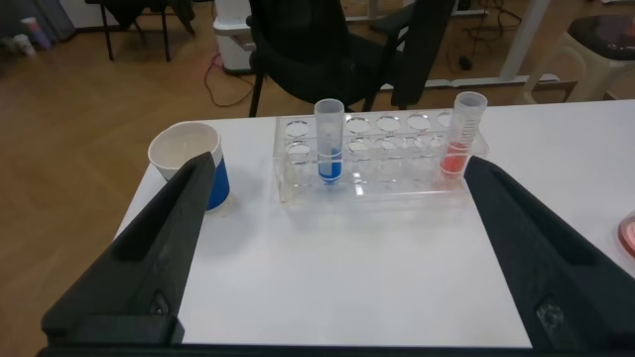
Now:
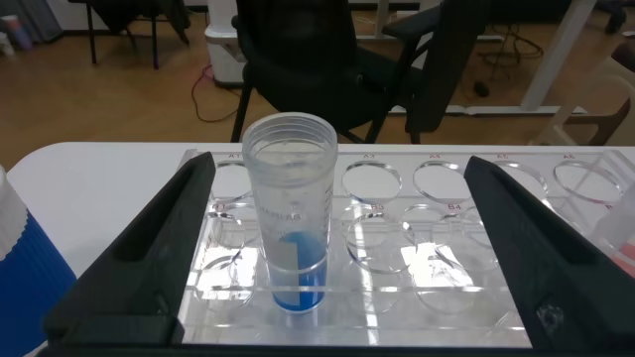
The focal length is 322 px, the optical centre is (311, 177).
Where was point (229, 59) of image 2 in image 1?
[237, 49]
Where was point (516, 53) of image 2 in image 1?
[499, 26]
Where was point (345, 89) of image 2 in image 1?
[343, 74]
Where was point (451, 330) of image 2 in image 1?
[397, 189]
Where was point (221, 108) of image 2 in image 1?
[233, 94]
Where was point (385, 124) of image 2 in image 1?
[376, 99]
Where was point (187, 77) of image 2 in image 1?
[197, 67]
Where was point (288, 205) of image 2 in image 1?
[329, 127]
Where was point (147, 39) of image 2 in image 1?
[157, 33]
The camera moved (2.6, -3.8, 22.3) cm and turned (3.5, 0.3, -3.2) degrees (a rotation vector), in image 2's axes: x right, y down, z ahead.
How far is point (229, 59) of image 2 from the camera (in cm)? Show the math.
Same point in image 1: (237, 49)
Lens distortion: small
With the camera's turn undone = (237, 49) rotated by (-3.5, -0.3, 3.2) degrees = (243, 67)
Disparity in x = 243 − 229 = 14 px
Pixels from centre = 243 − 311 = -68 px
Depth = (focal length × move right − pixels from centre × move ahead) / disparity = (322 × 2.6 − (-68) × 22.3) / 14 = (837.2 − (-1516.4)) / 14 = 2353.6 / 14 = 168.1 cm
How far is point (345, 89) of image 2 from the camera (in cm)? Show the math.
Same point in image 1: (343, 74)
Lens distortion: small
With the camera's turn undone = (343, 74) rotated by (-3.5, -0.3, 3.2) degrees = (346, 97)
Disparity in y = 97 − 89 = 8 px, too small to triangulate
Depth by eye ≈ 69.7 cm
